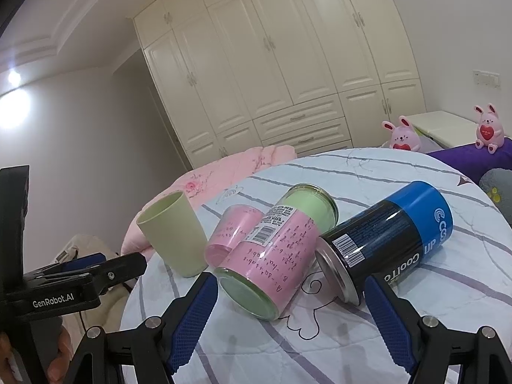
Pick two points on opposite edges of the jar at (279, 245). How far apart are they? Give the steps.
True size ≈ 5.9 cm
Edges: (256, 225), (307, 269)
Apparent size = sqrt((307 - 256)^2 + (269 - 225)^2) = 67 px
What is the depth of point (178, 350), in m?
0.066
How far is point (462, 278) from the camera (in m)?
0.145
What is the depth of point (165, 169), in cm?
302.2
